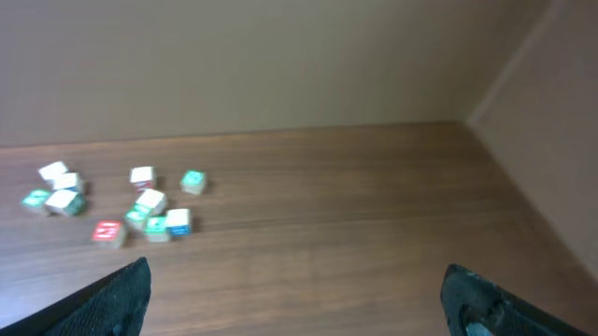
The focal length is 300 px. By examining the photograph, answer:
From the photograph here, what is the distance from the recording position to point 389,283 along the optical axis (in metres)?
0.48

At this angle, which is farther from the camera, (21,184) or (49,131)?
(49,131)

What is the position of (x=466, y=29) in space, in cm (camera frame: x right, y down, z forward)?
(32.2, -26.1, 56.6)

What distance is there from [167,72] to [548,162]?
73.6 centimetres

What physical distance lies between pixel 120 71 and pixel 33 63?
0.12 m

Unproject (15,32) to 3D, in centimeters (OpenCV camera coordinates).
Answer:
(-40.2, -19.4, 43.1)

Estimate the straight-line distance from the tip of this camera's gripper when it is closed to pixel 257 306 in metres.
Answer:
0.38

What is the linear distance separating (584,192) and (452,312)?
64.4 cm

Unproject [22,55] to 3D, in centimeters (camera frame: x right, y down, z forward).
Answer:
(-41.5, -17.0, 45.7)

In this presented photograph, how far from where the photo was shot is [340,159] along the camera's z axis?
645 mm

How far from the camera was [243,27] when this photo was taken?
1.597ft

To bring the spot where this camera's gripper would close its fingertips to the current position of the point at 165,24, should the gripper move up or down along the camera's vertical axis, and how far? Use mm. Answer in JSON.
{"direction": "up", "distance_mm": 254}

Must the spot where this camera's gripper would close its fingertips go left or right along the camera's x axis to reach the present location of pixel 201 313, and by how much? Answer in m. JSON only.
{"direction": "left", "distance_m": 0.133}

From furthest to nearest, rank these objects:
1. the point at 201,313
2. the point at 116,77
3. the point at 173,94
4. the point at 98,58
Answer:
the point at 173,94 → the point at 116,77 → the point at 98,58 → the point at 201,313

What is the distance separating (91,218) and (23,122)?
9.21 inches

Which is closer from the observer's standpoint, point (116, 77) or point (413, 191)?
point (116, 77)

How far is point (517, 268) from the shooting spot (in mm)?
517

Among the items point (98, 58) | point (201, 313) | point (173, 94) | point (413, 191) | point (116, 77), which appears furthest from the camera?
point (413, 191)

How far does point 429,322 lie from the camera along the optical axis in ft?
1.46

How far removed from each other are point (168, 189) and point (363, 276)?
0.37 metres

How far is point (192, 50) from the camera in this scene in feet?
1.64

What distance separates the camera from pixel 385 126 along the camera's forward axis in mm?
730

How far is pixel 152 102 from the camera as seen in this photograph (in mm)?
565

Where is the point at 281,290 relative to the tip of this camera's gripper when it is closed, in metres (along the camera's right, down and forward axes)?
(-0.021, 0.151, 0.360)

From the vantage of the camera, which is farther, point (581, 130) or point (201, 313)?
point (581, 130)

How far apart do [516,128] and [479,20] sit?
247 millimetres

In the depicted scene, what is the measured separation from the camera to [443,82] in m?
0.66
